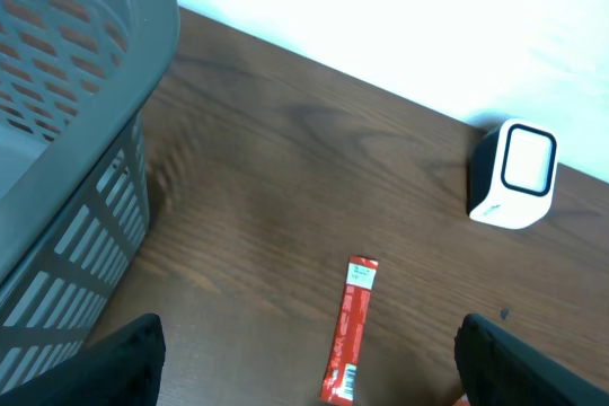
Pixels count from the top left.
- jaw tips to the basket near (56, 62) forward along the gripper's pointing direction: 0.193 meters
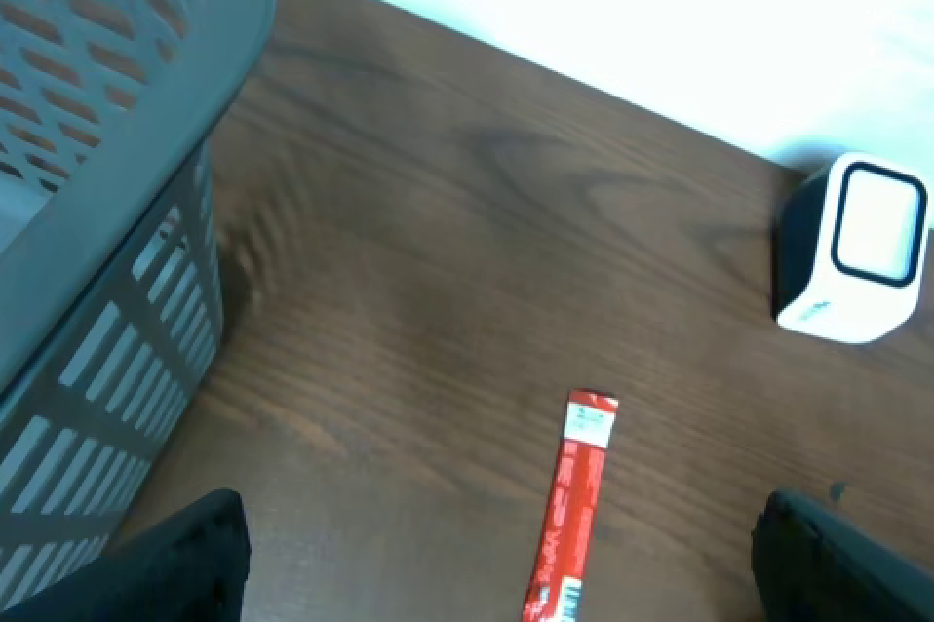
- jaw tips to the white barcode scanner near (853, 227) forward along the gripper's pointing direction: 0.360 meters
